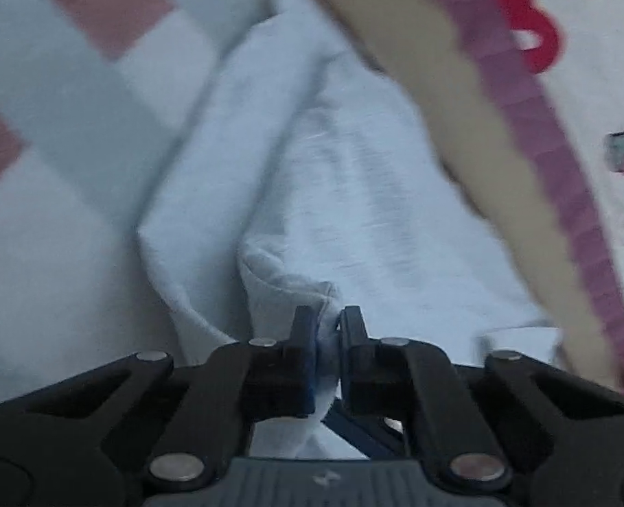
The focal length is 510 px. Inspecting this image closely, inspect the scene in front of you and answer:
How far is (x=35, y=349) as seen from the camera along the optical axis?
0.490 feet

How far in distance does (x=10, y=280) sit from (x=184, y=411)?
109mm

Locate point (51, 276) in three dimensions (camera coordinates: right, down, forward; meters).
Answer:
(-0.091, 0.010, 0.162)

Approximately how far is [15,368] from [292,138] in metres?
0.204

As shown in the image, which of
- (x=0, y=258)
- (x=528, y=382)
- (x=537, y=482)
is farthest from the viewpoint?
(x=0, y=258)

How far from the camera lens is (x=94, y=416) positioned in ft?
0.236

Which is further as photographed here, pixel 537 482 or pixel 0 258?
pixel 0 258

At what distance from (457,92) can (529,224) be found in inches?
7.46

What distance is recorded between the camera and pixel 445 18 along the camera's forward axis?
1.354 ft

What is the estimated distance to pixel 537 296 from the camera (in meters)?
0.626

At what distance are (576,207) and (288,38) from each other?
1.282 ft

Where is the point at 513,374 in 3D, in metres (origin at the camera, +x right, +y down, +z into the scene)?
(0.038, 0.023, 0.089)

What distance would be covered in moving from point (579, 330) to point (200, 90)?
62.9 cm

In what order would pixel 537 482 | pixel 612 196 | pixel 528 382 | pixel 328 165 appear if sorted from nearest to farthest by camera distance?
pixel 537 482 < pixel 528 382 < pixel 328 165 < pixel 612 196

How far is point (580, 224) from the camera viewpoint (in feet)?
1.772

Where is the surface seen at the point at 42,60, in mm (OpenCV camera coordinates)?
(-112, -77, 176)

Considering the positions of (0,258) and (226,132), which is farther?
(226,132)

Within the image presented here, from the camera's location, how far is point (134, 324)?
186mm

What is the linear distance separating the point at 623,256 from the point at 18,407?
2.146 ft

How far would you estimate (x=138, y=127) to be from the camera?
0.212 meters

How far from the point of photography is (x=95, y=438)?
2.60 inches

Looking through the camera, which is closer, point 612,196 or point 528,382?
point 528,382

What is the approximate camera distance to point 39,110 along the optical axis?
171mm
